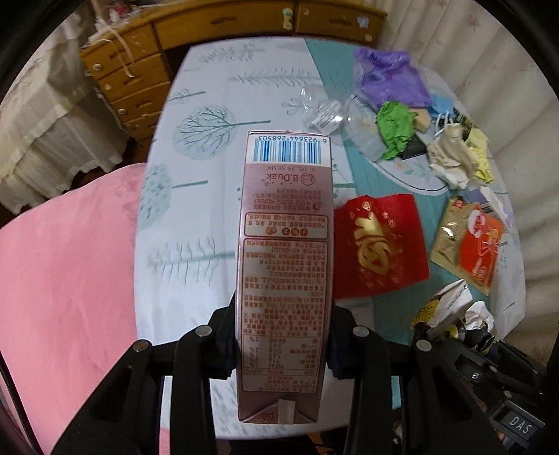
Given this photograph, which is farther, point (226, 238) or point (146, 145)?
point (146, 145)

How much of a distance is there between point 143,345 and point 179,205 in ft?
0.538

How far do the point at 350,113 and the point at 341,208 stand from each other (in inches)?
6.07

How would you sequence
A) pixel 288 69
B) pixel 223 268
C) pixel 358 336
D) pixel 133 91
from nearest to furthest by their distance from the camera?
pixel 358 336 < pixel 223 268 < pixel 288 69 < pixel 133 91

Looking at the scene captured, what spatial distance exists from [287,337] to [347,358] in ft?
0.077

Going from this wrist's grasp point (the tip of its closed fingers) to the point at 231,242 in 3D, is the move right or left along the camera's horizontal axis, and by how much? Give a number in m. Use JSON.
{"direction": "left", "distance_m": 0.042}

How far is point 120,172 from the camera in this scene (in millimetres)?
346

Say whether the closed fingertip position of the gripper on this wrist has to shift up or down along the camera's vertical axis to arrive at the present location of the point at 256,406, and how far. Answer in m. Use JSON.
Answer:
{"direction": "down", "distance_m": 0.036}

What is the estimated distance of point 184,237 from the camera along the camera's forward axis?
192 millimetres

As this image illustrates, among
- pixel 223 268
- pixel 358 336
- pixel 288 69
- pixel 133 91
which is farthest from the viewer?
pixel 133 91

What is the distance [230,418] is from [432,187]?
13.66 inches

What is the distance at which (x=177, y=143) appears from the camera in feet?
0.725

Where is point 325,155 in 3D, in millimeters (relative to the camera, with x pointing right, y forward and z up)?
(18, 79, 32)

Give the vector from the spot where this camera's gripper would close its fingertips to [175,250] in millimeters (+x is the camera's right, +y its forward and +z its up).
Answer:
(-98, 58, 21)

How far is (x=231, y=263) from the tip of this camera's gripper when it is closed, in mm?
71

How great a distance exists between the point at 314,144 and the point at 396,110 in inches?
8.17

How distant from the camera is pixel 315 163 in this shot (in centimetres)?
7.9

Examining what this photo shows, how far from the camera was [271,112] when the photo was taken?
0.773 feet

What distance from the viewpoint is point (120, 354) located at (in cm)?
26.5

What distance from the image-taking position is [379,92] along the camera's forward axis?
0.729 feet

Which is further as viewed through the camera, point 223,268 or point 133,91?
point 133,91

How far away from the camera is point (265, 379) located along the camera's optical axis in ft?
0.235

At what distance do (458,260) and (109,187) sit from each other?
0.591m

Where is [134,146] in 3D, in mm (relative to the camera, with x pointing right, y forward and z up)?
(-805, 936, 504)

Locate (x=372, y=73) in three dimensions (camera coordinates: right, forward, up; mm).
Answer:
(134, 221, 233)

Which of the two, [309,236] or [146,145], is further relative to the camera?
[146,145]

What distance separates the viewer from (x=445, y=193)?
219 mm
